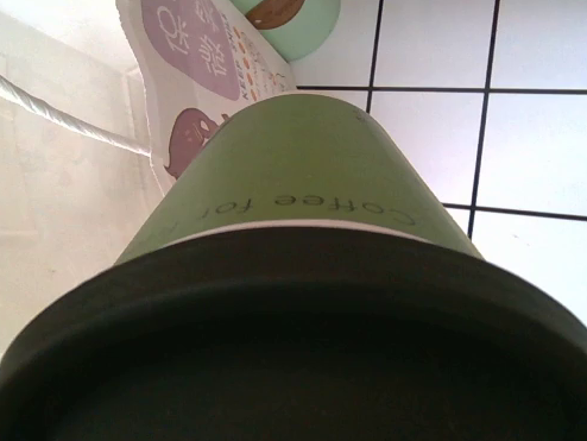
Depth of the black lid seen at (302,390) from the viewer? Estimated at 49 millimetres.
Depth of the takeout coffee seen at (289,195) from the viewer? Estimated at 70 millimetres.
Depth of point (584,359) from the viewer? Estimated at 52 millimetres.
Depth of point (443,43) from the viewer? Estimated at 413 millimetres.
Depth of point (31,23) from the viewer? Estimated at 292 millimetres.
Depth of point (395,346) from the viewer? Estimated at 53 millimetres.
